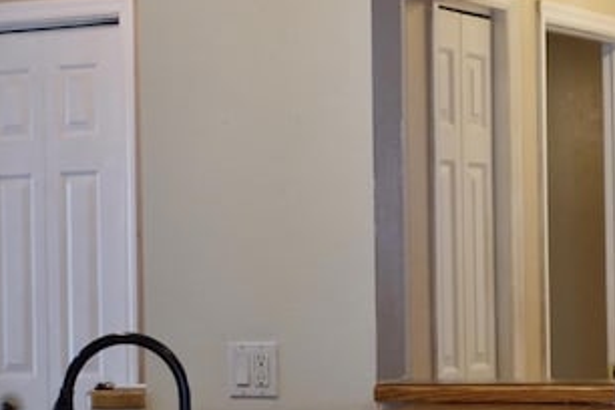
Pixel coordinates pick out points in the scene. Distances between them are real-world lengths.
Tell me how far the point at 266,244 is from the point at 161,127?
32 centimetres

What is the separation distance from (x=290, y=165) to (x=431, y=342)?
5.70ft

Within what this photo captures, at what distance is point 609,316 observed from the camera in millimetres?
5939

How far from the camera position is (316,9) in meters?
3.27

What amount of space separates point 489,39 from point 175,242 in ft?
6.93

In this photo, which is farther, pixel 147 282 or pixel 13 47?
pixel 13 47

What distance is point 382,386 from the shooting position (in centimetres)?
315

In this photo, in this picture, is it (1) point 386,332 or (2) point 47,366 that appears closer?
(1) point 386,332

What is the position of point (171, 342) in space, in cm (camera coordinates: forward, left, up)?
(339, 26, -26)

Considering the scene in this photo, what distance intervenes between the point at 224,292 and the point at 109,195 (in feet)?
6.75

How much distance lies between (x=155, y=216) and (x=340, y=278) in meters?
0.42

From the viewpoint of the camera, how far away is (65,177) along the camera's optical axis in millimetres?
5406

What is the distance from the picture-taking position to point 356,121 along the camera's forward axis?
3.22 meters

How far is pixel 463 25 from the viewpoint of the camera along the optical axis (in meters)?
5.11

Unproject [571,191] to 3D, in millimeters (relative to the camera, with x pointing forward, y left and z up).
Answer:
(6153, -921, 46)

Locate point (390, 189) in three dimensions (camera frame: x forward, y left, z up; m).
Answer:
(3.22, -0.15, 0.03)

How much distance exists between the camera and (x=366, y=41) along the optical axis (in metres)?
3.21

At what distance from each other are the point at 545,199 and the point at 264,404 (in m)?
2.42

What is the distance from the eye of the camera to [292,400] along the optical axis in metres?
3.25

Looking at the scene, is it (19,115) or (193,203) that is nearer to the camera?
(193,203)

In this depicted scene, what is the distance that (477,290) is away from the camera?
5.18 metres
